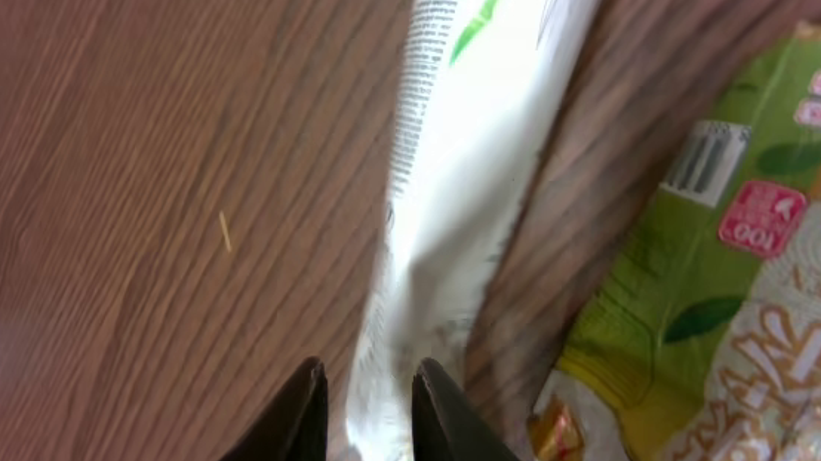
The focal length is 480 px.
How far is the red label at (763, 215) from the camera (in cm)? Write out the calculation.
Actual size: about 1.5 cm
Endpoints: (746, 250), (778, 186)
Apparent size = sqrt((778 - 746)^2 + (250 - 186)^2) = 72 px
Depth = focal length * actual size / apparent size = 480 * 1.5 / 72 = 10.0 cm
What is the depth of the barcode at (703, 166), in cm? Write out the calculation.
Actual size: about 2.0 cm
Endpoints: (687, 197), (727, 123)
Apparent size = sqrt((727 - 687)^2 + (197 - 123)^2) = 84 px
Depth = focal length * actual size / apparent size = 480 * 2.0 / 84 = 11.4 cm
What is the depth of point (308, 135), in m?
0.19
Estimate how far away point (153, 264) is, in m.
0.24
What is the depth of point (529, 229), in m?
0.16
